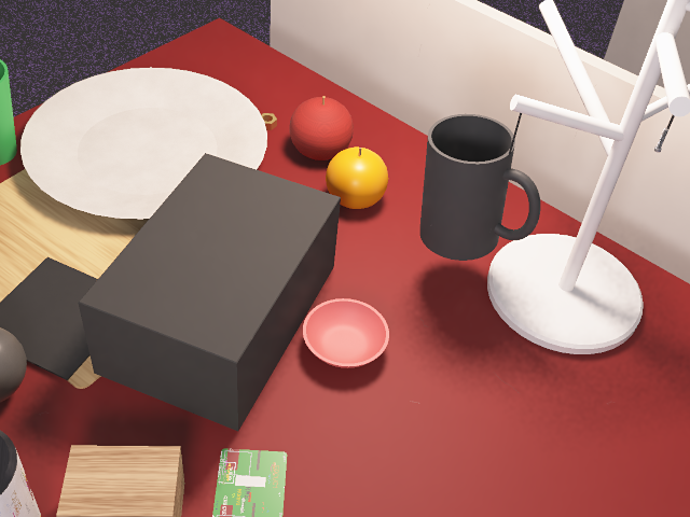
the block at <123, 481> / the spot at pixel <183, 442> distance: 9.3 cm
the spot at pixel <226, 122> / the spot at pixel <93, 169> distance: 16.2 cm
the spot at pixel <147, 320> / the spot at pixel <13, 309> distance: 18.8 cm
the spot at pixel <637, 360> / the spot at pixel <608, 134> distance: 23.0 cm
